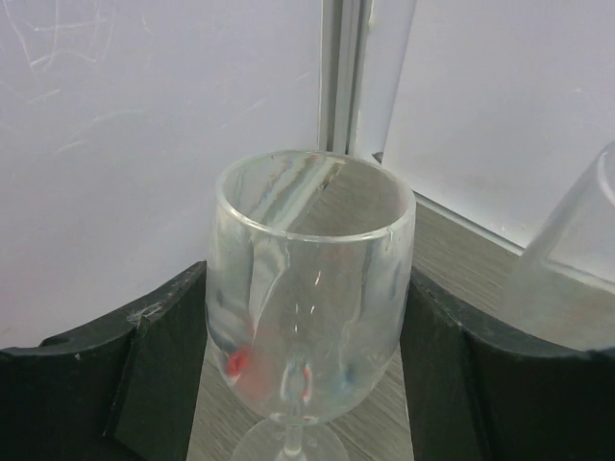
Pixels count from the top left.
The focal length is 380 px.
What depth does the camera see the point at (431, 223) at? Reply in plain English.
35.7 cm.

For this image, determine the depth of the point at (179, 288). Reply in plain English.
Somewhere near 11.4 cm.

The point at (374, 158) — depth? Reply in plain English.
41.8 cm from the camera.

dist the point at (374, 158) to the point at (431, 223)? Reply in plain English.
Somewhere around 10.5 cm.

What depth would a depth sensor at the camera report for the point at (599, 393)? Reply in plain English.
Its depth is about 4.8 cm.

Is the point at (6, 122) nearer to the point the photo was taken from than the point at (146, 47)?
Yes

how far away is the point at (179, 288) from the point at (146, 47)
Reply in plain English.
Estimated: 16.7 cm.

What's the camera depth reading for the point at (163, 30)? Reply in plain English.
Its depth is about 21.6 cm.

